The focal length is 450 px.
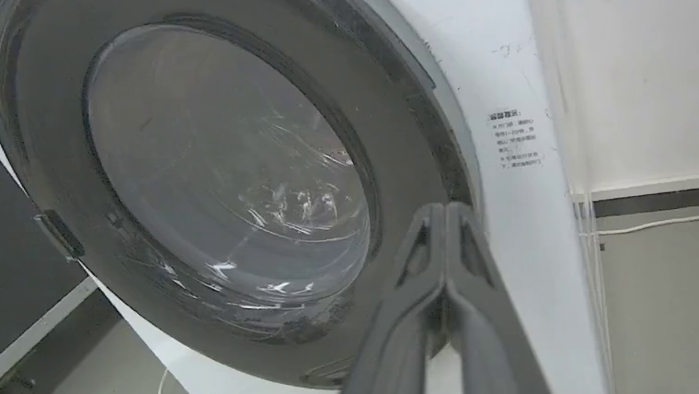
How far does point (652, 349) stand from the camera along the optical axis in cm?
61.0

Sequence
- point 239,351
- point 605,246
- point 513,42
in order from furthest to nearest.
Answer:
1. point 605,246
2. point 239,351
3. point 513,42

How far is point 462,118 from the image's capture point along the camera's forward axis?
31.3cm

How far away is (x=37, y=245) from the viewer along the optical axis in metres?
1.195

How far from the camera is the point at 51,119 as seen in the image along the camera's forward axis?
1.567ft

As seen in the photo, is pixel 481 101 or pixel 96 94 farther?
pixel 96 94

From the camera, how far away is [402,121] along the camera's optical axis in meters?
0.294

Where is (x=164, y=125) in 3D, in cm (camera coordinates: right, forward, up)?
(-18.0, 48.6, 7.1)

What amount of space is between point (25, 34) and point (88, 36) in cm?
5.1

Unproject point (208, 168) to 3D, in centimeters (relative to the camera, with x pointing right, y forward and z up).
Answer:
(-14.4, 50.7, 3.1)

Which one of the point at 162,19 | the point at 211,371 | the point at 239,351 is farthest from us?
the point at 211,371

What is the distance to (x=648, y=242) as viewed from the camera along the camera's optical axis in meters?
0.784

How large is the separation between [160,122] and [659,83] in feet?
2.520

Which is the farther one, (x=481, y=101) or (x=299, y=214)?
(x=299, y=214)

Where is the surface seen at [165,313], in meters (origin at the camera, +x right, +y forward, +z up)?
(-0.207, 0.563, -0.132)

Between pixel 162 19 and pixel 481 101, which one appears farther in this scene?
pixel 162 19

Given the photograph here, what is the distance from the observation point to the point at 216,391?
0.707 meters

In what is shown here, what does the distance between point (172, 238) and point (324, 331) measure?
21.7cm

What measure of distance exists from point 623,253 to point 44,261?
130.5 centimetres

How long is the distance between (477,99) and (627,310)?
58.9cm

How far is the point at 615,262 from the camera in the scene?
77.9 cm

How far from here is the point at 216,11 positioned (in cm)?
32.4

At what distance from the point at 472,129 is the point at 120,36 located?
29.7 cm
